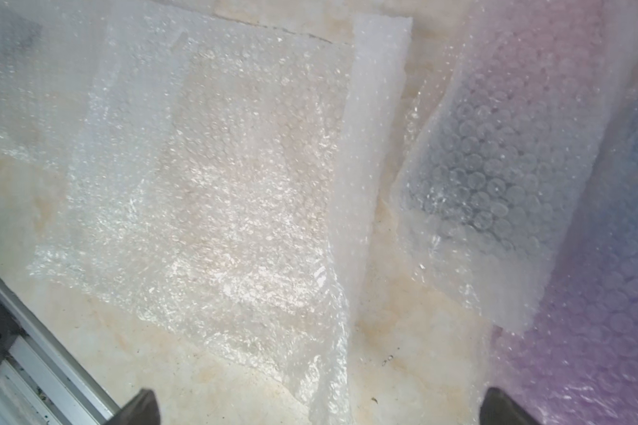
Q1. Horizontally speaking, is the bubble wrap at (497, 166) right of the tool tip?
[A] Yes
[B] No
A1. A

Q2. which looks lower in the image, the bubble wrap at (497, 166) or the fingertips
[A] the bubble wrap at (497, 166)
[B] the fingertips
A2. B

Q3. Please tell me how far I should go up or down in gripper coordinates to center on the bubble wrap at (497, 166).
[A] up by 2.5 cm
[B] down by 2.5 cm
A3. A

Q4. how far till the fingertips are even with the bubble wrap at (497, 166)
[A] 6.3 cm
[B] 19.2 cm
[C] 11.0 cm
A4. C

